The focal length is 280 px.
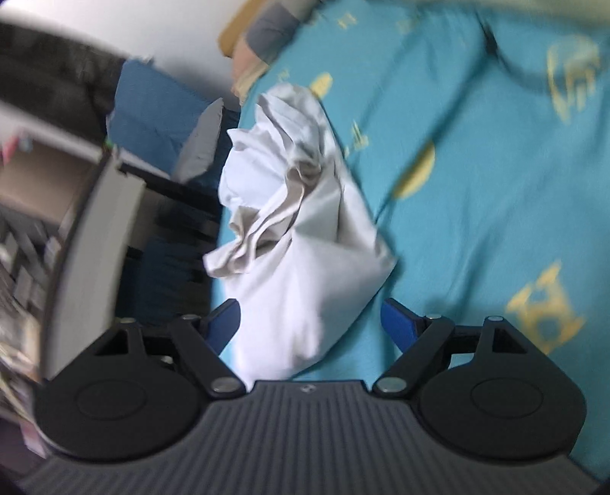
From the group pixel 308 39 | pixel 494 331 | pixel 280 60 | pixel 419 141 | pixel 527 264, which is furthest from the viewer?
pixel 280 60

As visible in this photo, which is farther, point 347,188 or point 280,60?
point 280,60

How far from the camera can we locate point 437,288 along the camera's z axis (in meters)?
0.172

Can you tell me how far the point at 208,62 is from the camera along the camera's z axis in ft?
3.517

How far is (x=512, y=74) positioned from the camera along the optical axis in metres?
0.183

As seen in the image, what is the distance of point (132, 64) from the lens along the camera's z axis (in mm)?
860

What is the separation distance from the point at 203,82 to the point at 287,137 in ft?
3.712

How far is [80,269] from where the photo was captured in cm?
57.8

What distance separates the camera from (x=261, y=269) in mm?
300

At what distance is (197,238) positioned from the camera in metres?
1.624

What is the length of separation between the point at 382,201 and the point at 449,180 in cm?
5.8

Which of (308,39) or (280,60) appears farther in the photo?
(280,60)

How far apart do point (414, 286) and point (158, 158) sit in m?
1.659

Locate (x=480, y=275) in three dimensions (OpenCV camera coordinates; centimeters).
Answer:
(10.6, 2.4, 15.3)

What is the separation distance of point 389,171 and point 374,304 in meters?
0.112

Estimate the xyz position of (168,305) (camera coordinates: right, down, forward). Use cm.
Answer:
(-61.0, 30.0, 108.8)

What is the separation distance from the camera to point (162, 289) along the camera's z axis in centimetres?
109.4

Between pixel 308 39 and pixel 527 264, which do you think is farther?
pixel 308 39

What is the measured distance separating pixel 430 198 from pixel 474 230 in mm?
47

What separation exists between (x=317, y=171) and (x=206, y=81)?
4.042 feet

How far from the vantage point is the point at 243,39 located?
68.8 centimetres

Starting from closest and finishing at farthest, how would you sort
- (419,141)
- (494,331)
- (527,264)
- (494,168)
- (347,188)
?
1. (494,331)
2. (527,264)
3. (494,168)
4. (419,141)
5. (347,188)

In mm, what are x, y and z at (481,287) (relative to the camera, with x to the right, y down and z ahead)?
(106, 32, 149)
